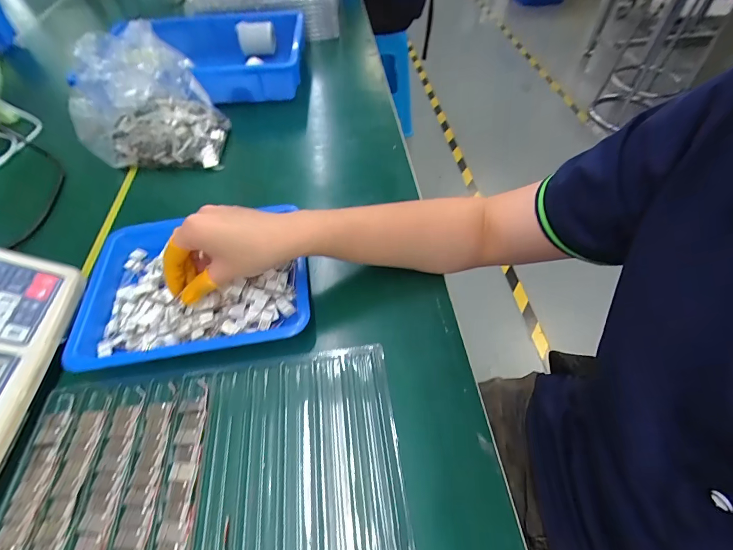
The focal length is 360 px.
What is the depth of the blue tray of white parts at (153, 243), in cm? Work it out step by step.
Edge pixels: (79, 307), (309, 268)
Actual size ≈ 23.9 cm
Size in the image = √((309 - 79)² + (307 - 268)²) = 233 px
Depth = focal length · actual size / size in the image = 360 · 23.9 / 233 = 36.9 cm
